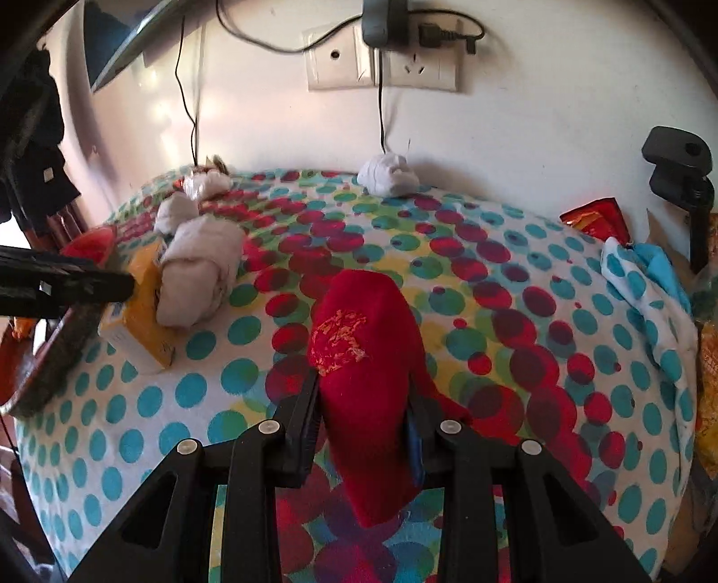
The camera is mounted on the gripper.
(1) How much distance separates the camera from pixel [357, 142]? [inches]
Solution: 11.3
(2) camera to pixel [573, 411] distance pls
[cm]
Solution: 11.1
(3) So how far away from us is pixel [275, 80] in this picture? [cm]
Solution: 25.4
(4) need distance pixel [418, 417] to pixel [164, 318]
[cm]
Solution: 15.9
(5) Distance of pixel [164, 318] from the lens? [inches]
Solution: 5.7
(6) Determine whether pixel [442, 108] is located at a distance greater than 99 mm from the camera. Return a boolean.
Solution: true
